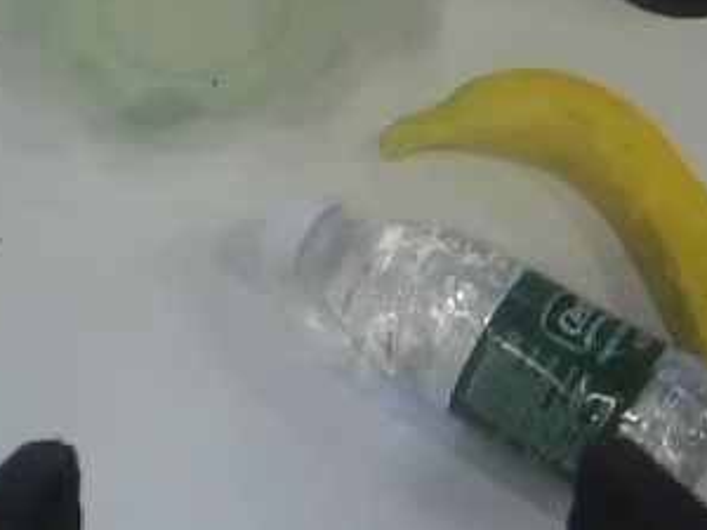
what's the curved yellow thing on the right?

A banana.

Checking: how far is the spot at pixel (x=293, y=267) from my camera right now? (in centimetres) Answer in a sentence.

It's roughly 43.8 cm from the lens.

The spot at pixel (x=309, y=161) or the bottle at (x=505, y=345): which one is farther away from the camera? Answer in a sentence.

The spot at pixel (x=309, y=161) is farther.

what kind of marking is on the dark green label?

It has white printed lettering and a white outlined logo.

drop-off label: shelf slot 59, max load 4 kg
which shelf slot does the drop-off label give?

Slot 59

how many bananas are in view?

There is one banana.

